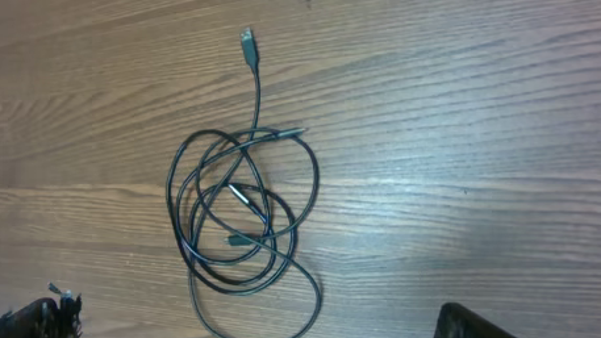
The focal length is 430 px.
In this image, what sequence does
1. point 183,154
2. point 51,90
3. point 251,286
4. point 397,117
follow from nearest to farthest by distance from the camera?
point 397,117, point 251,286, point 183,154, point 51,90

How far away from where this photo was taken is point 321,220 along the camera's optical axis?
1.401ft

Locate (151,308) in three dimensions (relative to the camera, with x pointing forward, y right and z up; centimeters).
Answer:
(47.8, -17.2, -16.1)

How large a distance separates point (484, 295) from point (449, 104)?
0.17m

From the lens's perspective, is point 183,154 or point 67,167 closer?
point 183,154

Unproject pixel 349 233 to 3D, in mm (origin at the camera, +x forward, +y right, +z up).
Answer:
(419, 46, -62)

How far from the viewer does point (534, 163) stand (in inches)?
14.87

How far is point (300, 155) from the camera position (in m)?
0.44

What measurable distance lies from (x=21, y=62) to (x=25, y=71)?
0.054ft

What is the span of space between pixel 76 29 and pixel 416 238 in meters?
0.49

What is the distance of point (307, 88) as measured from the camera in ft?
1.44

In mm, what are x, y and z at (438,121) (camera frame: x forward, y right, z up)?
(401, 124, 43)

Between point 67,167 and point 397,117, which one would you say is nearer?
point 397,117

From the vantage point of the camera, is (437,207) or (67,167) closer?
(437,207)

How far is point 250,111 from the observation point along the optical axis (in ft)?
1.50

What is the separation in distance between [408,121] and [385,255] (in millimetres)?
127

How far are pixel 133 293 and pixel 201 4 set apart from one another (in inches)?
13.70

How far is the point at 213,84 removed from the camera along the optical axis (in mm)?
472

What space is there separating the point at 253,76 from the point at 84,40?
25.3cm

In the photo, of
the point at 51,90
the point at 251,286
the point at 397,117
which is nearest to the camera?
the point at 397,117

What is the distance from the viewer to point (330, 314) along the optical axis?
419mm

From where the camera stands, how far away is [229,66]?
46.7 cm

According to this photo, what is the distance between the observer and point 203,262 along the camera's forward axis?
46.0cm
